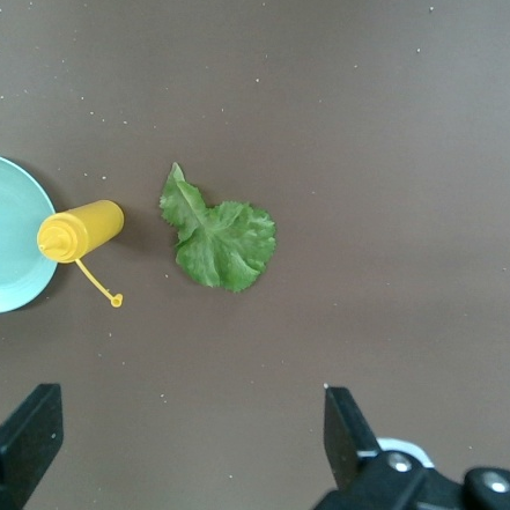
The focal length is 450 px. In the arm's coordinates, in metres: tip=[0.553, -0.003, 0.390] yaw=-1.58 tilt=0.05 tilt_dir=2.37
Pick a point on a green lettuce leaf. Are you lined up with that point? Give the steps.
Green lettuce leaf: at (226, 246)
Going straight down, the gripper lands at: (227, 235)
Offset right in the image ≈ -0.001 m
Offset up in the image ≈ -0.014 m
Image right, in the arm's axes = (cos(yaw), sin(yaw)) = (cos(-1.58), sin(-1.58)) = (-0.009, -1.000)
Image up, in the arm's axes = (-sin(yaw), cos(yaw)) = (1.000, -0.009)
Move = offset right × image right + offset up × image up = -0.001 × (-0.009, -1.000) + (-0.014) × (1.000, -0.009) = (-0.014, 0.001) m
Target = tip + move = (0.553, -0.003) + (-0.014, 0.001) = (0.539, -0.002) m
Length of the move = √((-0.014)² + 0.001²) = 0.014 m
Lined up (within 0.02 m)? 0.014 < 0.02, so yes
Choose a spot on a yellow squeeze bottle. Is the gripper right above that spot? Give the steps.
Yellow squeeze bottle: at (71, 233)
Going straight down, the gripper lands at: (227, 235)
Offset right in the image ≈ -0.136 m
Offset up in the image ≈ 0.025 m
Image right, in the arm's axes = (cos(yaw), sin(yaw)) = (cos(-1.58), sin(-1.58)) = (-0.009, -1.000)
Image up, in the arm's axes = (-sin(yaw), cos(yaw)) = (1.000, -0.009)
Move = offset right × image right + offset up × image up = -0.136 × (-0.009, -1.000) + 0.025 × (1.000, -0.009) = (0.026, 0.136) m
Target = tip + move = (0.553, -0.003) + (0.026, 0.136) = (0.579, 0.133) m
Length of the move = √(0.026² + 0.136²) = 0.138 m
Lined up (within 0.02 m)? 0.138 ≥ 0.02, so no
